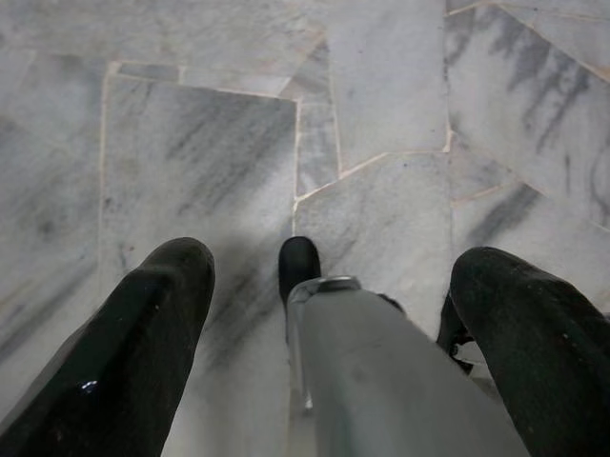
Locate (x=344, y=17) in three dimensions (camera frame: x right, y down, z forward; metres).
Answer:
(0.057, -0.361, 0.652)

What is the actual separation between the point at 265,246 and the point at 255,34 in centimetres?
35.4

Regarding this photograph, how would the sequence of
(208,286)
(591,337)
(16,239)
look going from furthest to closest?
(16,239), (208,286), (591,337)

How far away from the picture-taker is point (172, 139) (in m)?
0.631

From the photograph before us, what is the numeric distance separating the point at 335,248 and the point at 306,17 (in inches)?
15.51

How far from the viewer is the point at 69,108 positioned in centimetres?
62.2

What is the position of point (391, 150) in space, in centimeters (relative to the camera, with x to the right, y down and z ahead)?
(13.6, -13.4, 65.7)

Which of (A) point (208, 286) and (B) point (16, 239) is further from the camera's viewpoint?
(B) point (16, 239)

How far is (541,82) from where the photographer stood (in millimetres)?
681

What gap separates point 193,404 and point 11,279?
0.356 metres

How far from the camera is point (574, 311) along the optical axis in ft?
0.220

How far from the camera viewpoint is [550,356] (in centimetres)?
6.6

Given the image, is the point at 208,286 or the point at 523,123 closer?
the point at 208,286

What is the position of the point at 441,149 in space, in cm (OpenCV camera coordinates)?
(22.5, -13.9, 66.4)

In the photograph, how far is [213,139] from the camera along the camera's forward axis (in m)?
0.636

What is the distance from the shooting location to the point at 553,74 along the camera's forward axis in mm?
682

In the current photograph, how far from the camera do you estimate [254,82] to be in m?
0.641

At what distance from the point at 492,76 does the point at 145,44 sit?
23.35 inches

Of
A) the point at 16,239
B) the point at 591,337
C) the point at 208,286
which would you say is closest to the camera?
the point at 591,337

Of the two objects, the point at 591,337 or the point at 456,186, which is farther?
the point at 456,186

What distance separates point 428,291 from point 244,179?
364 millimetres

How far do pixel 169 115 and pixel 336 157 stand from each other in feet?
0.936

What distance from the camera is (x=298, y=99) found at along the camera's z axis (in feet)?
2.119
